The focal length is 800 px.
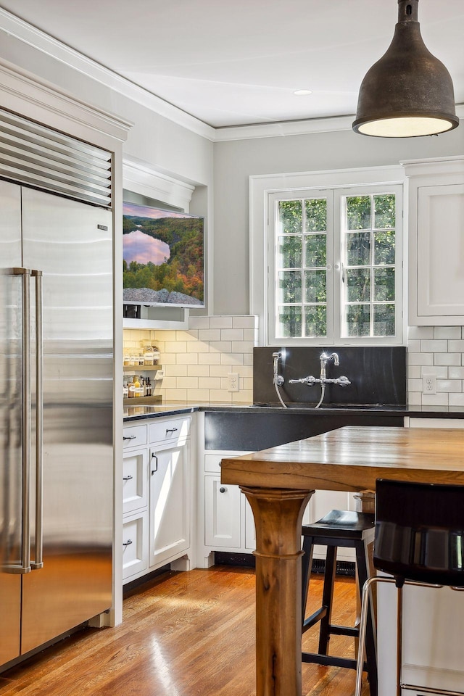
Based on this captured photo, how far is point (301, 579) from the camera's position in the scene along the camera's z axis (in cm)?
279

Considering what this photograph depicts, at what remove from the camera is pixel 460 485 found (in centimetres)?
226

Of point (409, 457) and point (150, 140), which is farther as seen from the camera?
point (150, 140)

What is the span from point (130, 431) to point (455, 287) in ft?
6.90

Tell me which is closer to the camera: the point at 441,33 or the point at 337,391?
the point at 441,33

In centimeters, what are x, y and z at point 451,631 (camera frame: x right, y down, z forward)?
(70, 91, 257)

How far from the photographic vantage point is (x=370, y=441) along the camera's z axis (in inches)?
122

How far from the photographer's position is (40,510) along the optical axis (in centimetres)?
319

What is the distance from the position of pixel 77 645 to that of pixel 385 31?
324cm

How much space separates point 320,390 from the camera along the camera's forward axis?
532cm

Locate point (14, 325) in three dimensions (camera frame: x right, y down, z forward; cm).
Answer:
(-84, -9, 310)

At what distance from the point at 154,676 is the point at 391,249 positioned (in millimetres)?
3155

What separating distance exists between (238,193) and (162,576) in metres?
2.65

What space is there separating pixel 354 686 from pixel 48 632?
1.26m

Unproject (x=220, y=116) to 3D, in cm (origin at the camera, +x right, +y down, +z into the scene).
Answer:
(-8, -155, 537)

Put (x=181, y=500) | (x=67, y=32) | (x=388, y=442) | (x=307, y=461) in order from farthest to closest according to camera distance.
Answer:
1. (x=181, y=500)
2. (x=67, y=32)
3. (x=388, y=442)
4. (x=307, y=461)

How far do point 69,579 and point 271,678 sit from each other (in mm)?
1165

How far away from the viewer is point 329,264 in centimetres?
544

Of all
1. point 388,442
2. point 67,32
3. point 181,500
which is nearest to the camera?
point 388,442

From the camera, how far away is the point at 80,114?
3.57 m

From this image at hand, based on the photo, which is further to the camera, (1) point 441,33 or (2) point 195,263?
(2) point 195,263

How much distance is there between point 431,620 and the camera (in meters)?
2.60

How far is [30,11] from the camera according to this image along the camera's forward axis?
3652 millimetres
